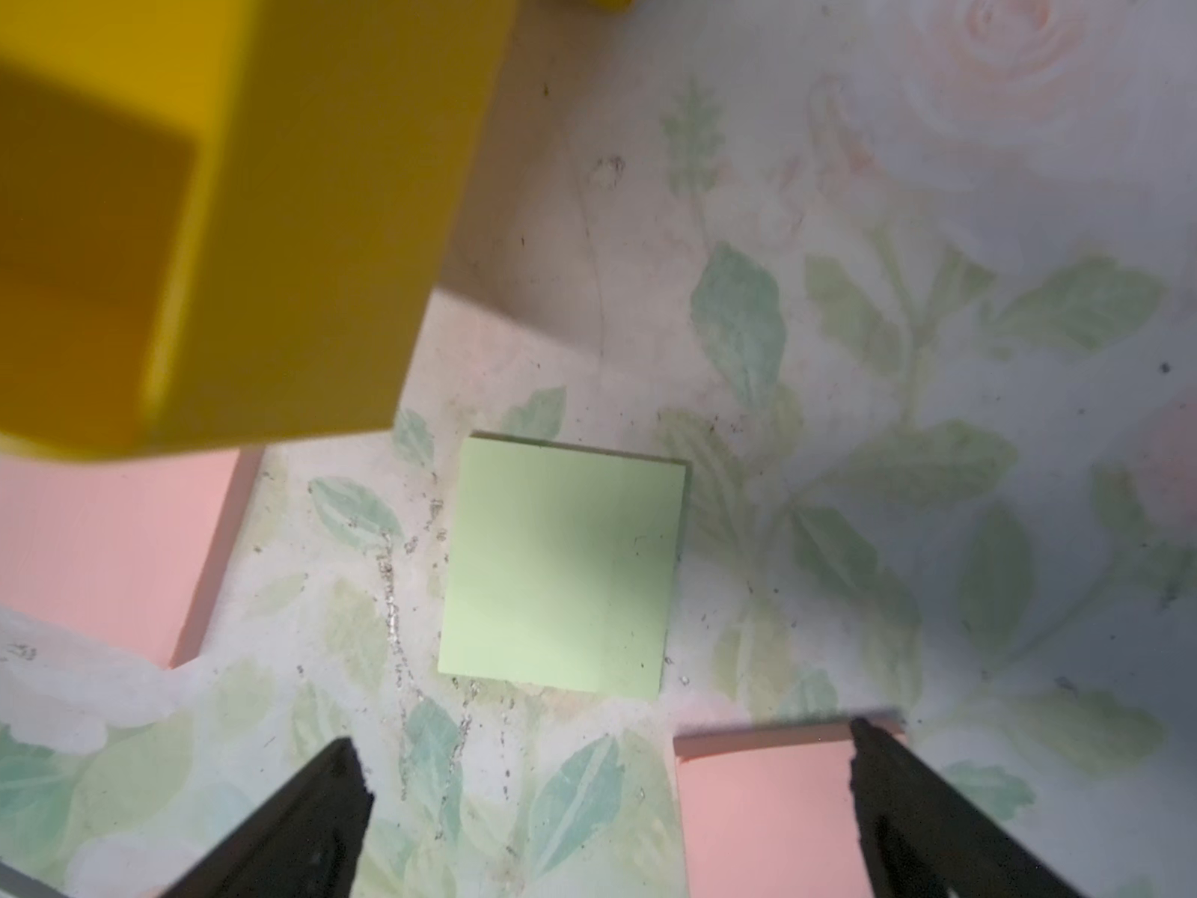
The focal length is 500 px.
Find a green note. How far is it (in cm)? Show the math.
Position in the image: (565, 518)
Edge pixels: (450, 553), (672, 581)
Span in pixels = √((672 − 450)² + (581 − 553)²) = 224 px
Real span ≈ 7.9 cm
Depth = focal length × real span / span in pixels = 500 × 7.9 / 224 = 17.6 cm
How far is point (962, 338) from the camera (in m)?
0.173
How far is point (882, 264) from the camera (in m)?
0.173
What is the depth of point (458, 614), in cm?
17.8
